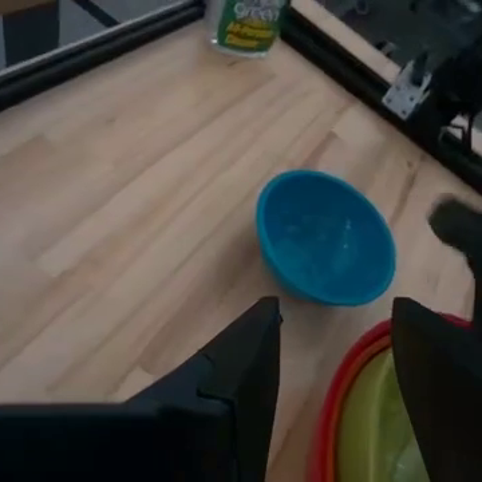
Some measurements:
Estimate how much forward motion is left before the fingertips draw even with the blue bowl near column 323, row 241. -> 14.2 inches
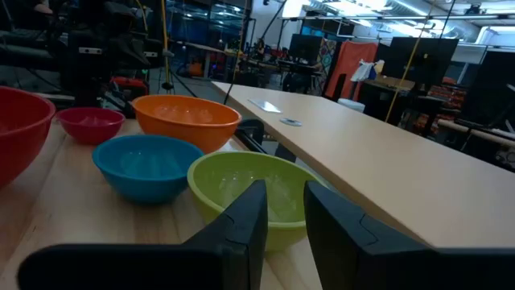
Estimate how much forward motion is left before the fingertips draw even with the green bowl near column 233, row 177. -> 10.4 inches
